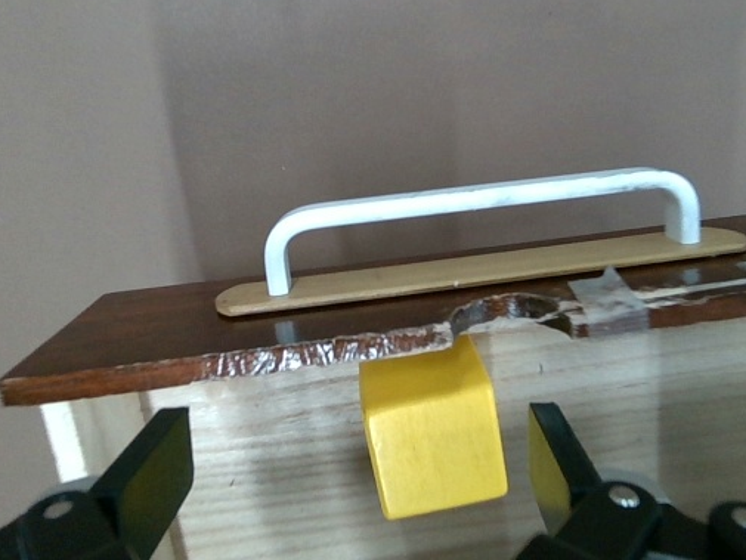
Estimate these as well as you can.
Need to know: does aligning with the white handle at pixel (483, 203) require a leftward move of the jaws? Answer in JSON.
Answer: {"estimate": false}
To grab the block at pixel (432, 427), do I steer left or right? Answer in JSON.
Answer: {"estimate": "right"}
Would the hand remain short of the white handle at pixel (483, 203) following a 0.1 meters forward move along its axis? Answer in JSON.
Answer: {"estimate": false}
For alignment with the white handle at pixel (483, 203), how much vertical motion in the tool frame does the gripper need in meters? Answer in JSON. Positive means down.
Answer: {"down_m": -0.056}
